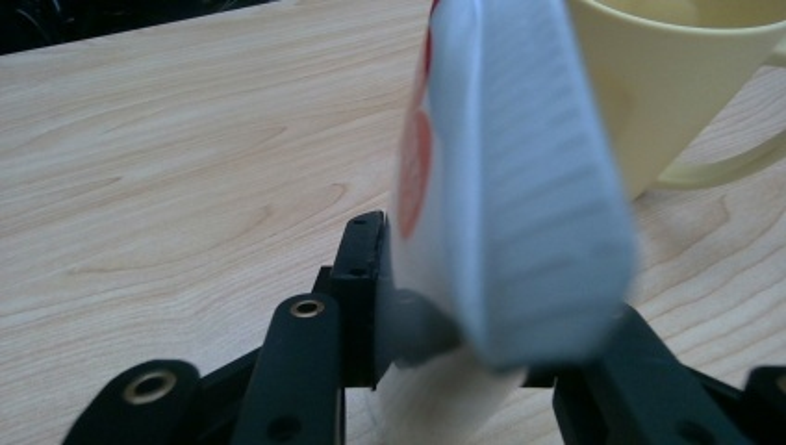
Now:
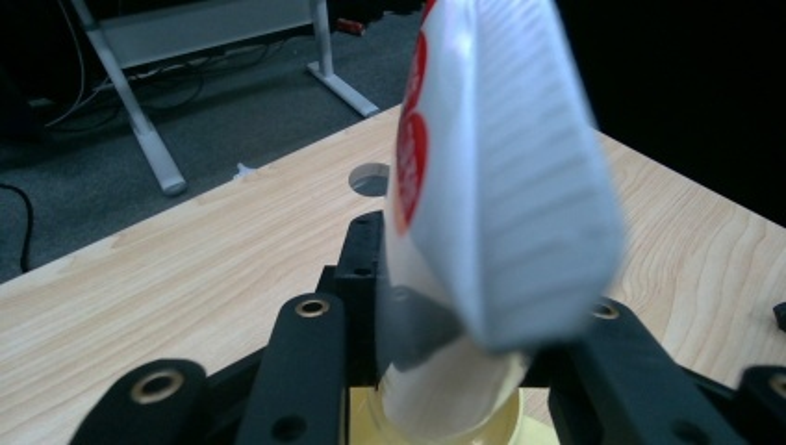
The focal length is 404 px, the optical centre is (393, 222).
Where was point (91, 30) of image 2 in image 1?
out of view
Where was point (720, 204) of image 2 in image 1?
out of view
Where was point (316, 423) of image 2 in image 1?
on the gripper
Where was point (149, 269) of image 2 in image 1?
[327, 21]
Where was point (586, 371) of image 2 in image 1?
on the gripper
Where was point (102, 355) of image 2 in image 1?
[288, 66]
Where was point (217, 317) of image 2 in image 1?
[389, 59]
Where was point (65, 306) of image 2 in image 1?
[257, 34]
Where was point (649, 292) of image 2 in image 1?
out of view
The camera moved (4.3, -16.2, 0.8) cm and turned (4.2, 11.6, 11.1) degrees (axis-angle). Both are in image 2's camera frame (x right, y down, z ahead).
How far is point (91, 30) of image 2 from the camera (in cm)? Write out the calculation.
Same point in image 1: out of view, so can't triangulate
Estimated depth ≈ 120.5 cm
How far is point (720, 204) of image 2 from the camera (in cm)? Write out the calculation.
Same point in image 1: out of view, so can't triangulate
Estimated depth ≈ 38.4 cm
